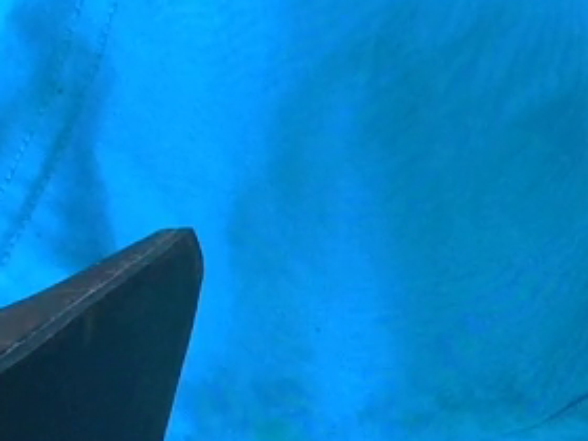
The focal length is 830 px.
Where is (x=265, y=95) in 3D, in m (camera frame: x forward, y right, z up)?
(0.162, -0.005, 0.024)

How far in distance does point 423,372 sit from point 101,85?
3.52 inches

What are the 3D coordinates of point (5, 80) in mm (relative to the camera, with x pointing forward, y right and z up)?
(192, -62, 31)

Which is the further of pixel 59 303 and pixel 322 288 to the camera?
pixel 322 288

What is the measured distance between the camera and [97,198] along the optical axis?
183 mm

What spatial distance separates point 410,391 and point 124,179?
74 mm

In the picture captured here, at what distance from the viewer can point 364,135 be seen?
0.15m

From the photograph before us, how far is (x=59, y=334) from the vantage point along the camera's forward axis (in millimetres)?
106

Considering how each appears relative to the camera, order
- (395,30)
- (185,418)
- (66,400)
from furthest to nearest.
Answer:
(185,418), (395,30), (66,400)

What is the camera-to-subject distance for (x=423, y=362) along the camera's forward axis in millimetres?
157

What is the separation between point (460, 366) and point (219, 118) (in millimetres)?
67

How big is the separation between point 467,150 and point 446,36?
0.02 meters

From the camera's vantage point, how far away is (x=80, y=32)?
0.596ft

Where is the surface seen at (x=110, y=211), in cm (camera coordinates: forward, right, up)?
(18.3, -3.8, 0.2)

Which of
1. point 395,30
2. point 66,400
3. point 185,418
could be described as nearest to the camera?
point 66,400

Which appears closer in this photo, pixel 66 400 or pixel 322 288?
pixel 66 400

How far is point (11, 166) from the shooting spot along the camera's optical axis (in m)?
0.19

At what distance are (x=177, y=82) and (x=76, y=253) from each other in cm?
4.4

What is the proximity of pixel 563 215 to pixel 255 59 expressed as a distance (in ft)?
0.22

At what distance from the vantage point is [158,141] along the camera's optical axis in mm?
175

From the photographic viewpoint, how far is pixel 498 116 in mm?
143

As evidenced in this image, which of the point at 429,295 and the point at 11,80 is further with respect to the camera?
the point at 11,80

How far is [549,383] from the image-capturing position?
5.78 inches
